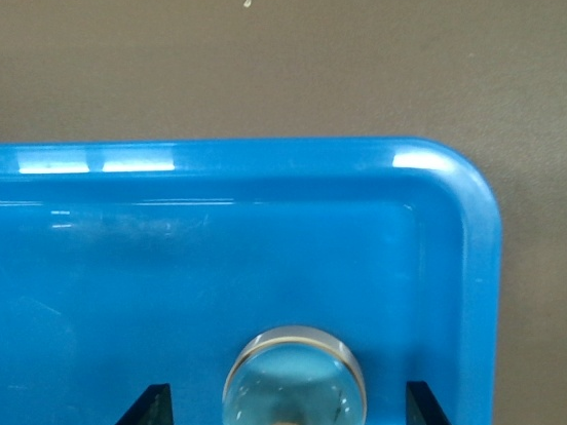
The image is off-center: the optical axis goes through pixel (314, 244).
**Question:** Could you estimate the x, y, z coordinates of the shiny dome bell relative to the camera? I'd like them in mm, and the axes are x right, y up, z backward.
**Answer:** (-7, -61, -149)

